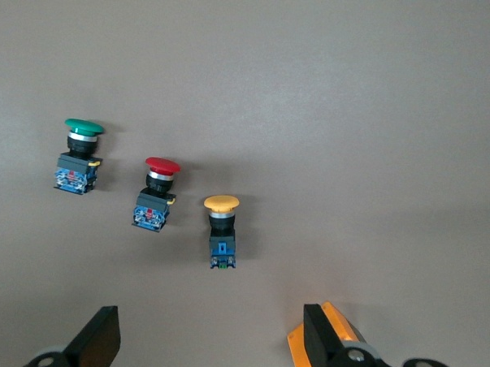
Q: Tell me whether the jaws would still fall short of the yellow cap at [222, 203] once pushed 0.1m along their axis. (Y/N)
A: Y
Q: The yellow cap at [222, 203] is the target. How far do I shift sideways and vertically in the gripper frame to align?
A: 0.002m to the right and 0.031m up
